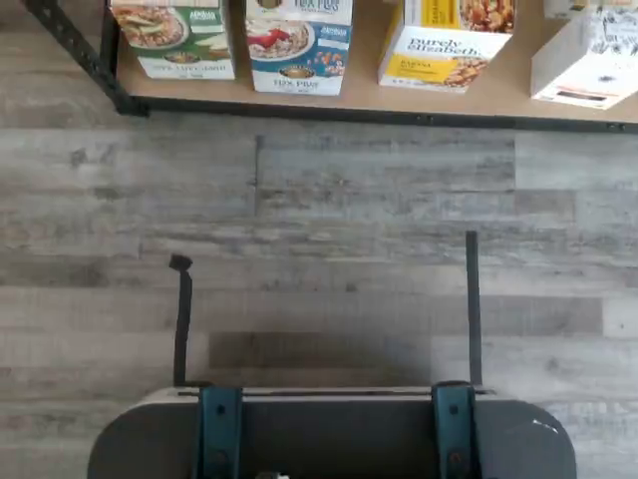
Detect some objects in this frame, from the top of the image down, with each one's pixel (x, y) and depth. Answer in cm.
green oatmeal box: [170, 39], 75.4 cm
yellow white granola box: [434, 45], 75.3 cm
white box: [296, 46], 75.2 cm
white box: [592, 62], 77.5 cm

